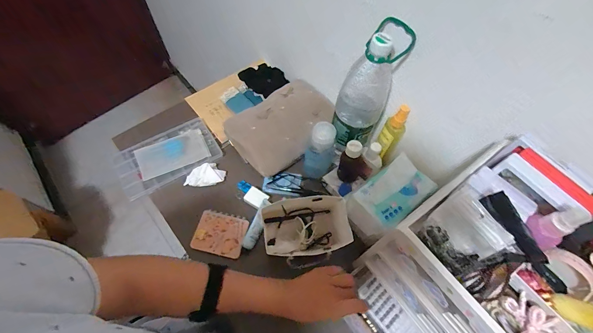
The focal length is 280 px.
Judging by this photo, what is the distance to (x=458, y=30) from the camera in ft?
2.070

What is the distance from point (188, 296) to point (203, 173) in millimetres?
314

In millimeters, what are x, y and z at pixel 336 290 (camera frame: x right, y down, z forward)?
(59, 184, 413)

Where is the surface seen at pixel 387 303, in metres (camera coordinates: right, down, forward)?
(0.163, 0.245, 0.499)

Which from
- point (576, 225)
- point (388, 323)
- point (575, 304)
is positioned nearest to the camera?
point (576, 225)

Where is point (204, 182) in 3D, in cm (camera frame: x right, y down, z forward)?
(-20.8, 3.6, 62.5)

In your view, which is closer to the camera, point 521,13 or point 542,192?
point 542,192

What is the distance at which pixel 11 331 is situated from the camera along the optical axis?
196 mm

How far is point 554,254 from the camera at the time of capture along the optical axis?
0.311m

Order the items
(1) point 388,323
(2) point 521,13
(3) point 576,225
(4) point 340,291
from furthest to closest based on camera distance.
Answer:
1. (2) point 521,13
2. (1) point 388,323
3. (4) point 340,291
4. (3) point 576,225

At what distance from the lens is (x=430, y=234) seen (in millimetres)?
325

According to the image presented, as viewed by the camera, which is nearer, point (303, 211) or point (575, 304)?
point (575, 304)

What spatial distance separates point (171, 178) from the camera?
62.2 centimetres

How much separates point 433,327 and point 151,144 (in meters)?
0.664

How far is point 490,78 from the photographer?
659 millimetres

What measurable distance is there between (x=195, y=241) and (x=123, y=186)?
0.213m

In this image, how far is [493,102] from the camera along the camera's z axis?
67.3cm

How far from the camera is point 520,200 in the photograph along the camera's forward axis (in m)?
0.318

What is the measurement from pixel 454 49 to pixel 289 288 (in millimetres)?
647

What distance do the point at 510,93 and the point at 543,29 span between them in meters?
0.137

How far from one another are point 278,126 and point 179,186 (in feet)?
0.837

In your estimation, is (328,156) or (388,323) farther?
(328,156)

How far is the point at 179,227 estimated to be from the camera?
1.969ft
